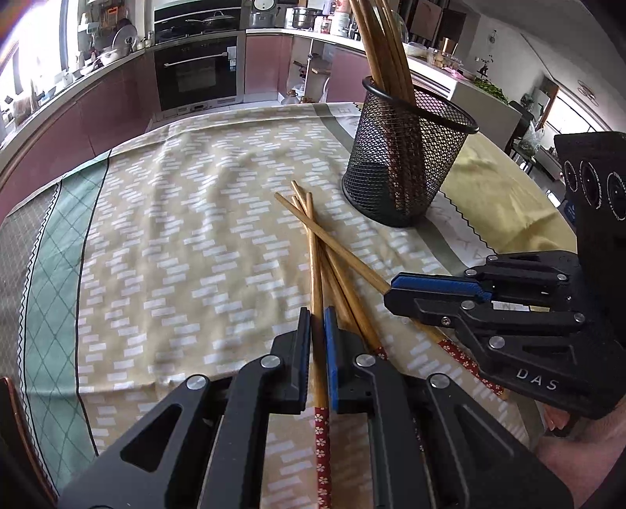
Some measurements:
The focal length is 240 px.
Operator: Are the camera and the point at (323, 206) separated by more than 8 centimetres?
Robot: yes
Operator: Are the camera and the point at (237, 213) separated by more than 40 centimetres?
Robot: no
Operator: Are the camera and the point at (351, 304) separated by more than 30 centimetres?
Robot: no
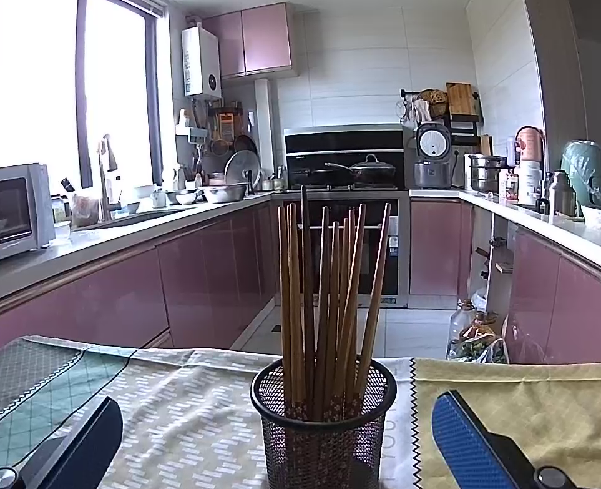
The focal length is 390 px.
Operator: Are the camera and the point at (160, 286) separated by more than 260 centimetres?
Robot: no
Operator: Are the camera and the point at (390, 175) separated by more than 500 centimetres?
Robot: no
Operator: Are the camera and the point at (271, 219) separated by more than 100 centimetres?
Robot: yes
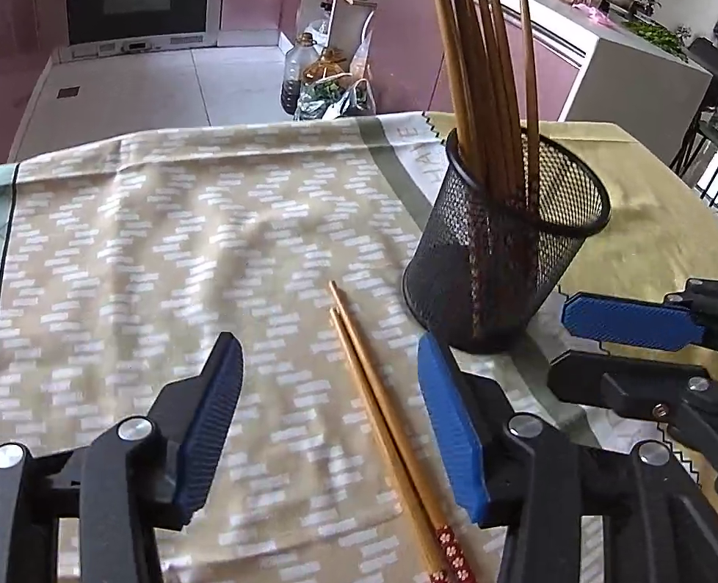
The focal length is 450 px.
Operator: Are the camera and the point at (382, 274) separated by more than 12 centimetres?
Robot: yes
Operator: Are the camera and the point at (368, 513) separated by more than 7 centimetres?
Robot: yes
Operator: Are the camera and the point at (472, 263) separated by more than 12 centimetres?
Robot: yes
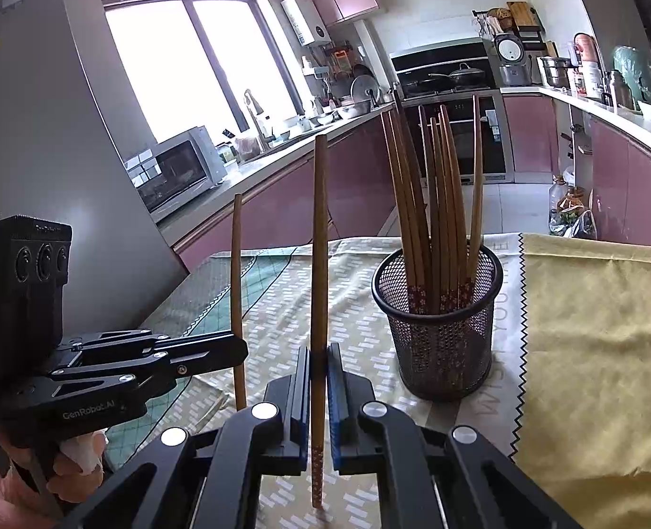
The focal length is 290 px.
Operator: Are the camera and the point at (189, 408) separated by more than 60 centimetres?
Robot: no
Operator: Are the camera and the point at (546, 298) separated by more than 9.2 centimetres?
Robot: yes
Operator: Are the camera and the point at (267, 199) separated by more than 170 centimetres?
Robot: no
